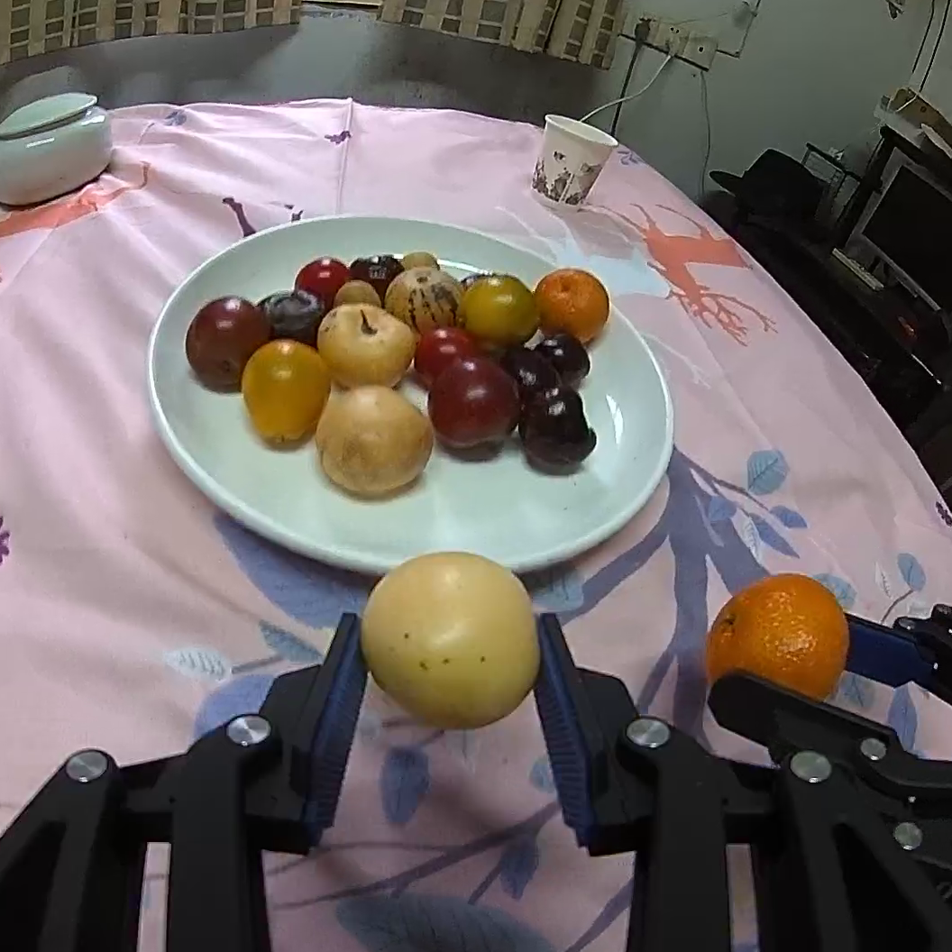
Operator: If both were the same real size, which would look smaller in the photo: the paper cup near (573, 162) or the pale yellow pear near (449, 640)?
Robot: The paper cup
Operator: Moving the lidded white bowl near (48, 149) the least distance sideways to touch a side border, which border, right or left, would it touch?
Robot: Left
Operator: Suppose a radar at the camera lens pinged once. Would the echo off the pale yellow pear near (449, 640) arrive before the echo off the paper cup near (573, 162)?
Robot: Yes
